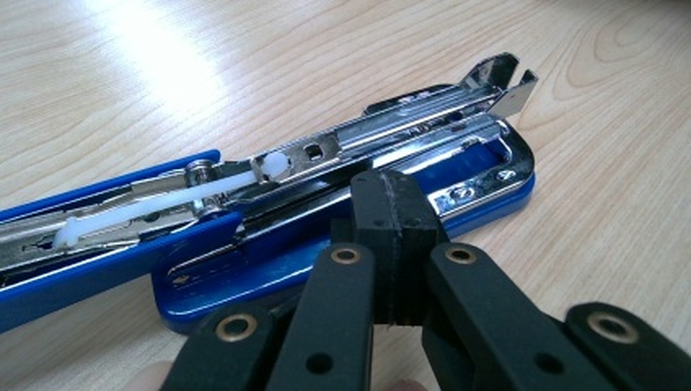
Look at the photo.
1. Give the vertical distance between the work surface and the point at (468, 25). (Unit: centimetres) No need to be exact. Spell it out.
zero centimetres
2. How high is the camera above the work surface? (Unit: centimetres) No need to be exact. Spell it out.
eleven centimetres
